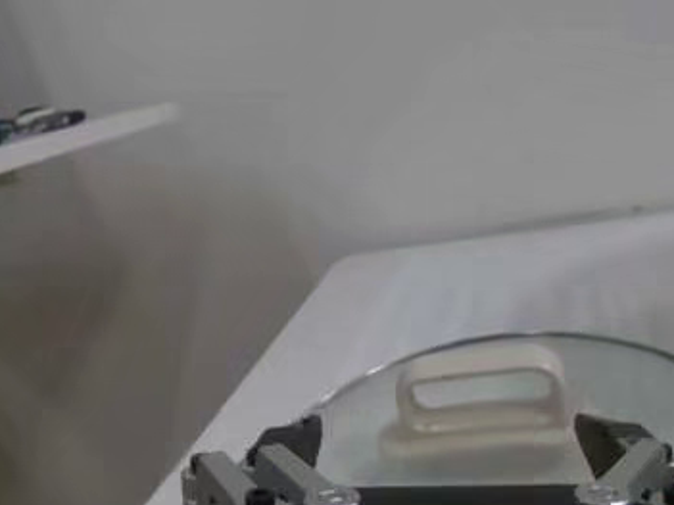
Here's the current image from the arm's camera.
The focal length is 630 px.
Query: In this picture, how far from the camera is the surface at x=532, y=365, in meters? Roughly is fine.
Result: 0.29 meters.
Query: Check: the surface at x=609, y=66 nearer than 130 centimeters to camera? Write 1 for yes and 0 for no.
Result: 1
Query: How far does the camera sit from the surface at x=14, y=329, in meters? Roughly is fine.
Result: 0.95 meters.
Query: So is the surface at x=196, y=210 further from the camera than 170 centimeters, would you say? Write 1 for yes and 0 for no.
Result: 0
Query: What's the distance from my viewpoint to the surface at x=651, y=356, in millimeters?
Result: 380 millimeters.
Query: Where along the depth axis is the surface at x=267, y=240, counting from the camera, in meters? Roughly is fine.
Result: 0.78 meters.
